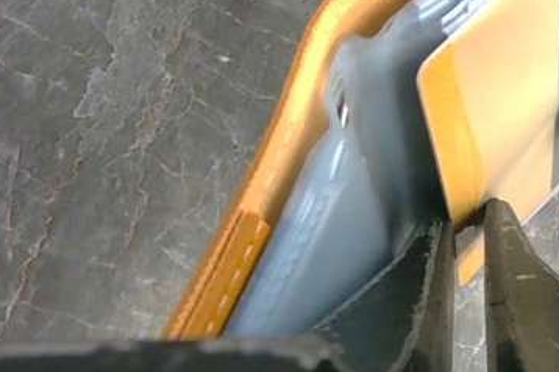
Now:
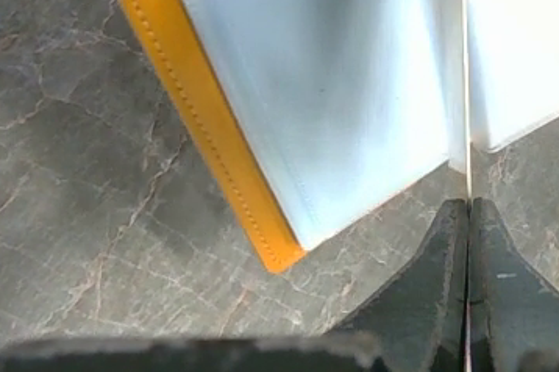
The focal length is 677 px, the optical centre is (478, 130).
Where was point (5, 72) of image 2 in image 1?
out of view
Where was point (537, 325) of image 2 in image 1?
on the gripper
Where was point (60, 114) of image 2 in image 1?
out of view
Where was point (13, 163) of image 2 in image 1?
out of view
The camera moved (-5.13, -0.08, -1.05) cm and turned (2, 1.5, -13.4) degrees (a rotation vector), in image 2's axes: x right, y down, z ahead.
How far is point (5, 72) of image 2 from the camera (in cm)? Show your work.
In image 1: out of view, so can't triangulate
Depth by eye ≈ 18.9 cm
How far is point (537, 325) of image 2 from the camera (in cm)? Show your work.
In image 1: it moves with the camera, so can't triangulate
Depth by eye ≈ 8.1 cm
